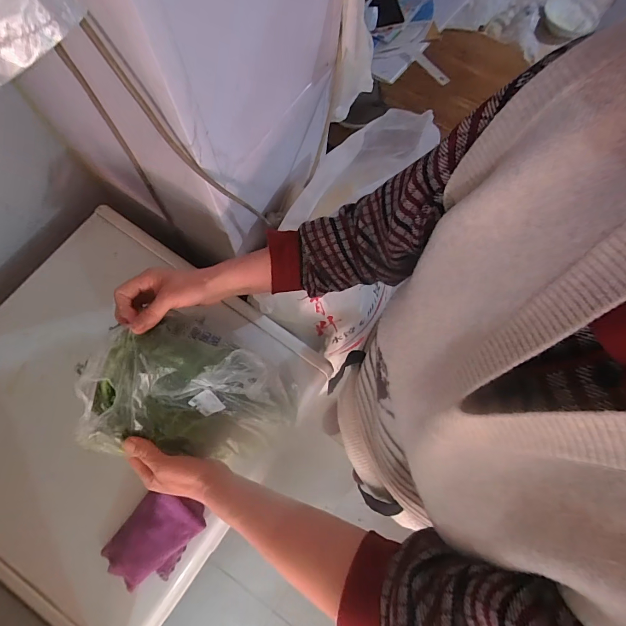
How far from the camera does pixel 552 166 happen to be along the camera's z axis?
0.673 ft

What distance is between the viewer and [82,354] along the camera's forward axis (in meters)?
0.631

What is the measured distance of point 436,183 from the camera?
0.293 metres

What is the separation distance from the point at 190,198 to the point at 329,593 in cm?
49.9

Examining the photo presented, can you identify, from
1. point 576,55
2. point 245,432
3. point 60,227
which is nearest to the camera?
point 576,55

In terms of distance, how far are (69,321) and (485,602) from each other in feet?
2.283

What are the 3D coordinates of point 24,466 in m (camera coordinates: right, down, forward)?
(-0.468, 0.250, 0.583)

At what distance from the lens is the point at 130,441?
44.9cm

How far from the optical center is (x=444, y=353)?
278mm

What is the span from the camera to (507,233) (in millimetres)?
235

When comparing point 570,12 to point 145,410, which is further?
point 570,12

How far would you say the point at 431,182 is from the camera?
29.5 centimetres

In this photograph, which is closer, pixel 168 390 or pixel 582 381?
pixel 582 381

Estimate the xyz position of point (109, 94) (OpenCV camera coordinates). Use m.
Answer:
(-0.225, -0.241, 0.396)

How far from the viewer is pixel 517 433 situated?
0.216 m

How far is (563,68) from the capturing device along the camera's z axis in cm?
20.2

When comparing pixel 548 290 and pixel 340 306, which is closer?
pixel 548 290

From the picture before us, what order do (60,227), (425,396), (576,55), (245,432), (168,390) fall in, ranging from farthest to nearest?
(60,227) > (245,432) > (168,390) > (425,396) > (576,55)

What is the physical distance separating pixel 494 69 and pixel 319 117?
2.774ft

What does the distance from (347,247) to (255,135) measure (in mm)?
379

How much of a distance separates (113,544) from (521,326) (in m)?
0.621

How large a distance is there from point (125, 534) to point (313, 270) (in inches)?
18.75

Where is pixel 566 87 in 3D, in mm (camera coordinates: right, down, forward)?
(140, -125, 198)
